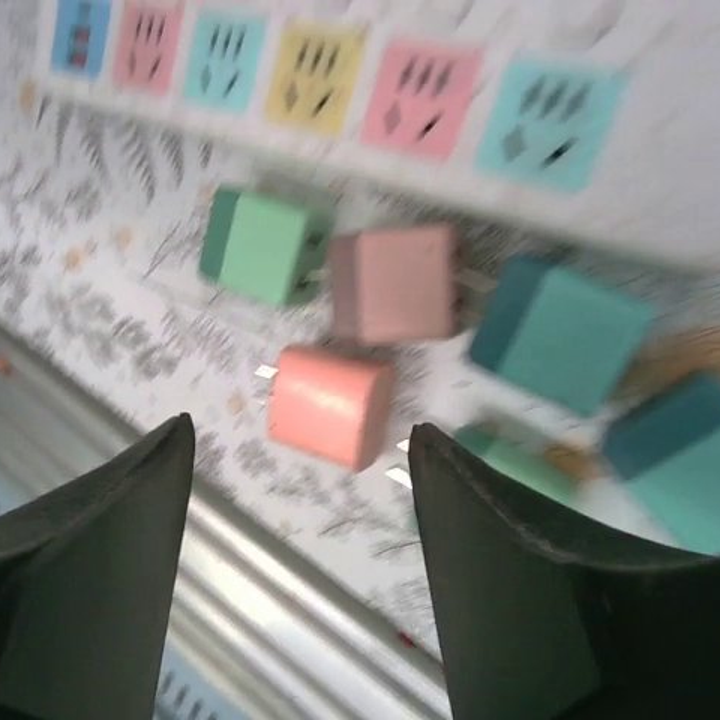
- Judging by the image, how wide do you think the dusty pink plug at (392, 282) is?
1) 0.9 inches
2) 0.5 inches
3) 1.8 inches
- 3) 1.8 inches
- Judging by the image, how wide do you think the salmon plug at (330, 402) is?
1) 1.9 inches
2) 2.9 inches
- 1) 1.9 inches
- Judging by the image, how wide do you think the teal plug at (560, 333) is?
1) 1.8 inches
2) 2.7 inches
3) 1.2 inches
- 1) 1.8 inches
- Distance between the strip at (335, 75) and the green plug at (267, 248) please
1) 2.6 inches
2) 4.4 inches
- 1) 2.6 inches
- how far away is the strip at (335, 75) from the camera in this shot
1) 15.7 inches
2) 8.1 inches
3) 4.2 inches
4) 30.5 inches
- 2) 8.1 inches
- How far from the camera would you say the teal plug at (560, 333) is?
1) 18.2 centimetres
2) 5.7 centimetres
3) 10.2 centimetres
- 1) 18.2 centimetres
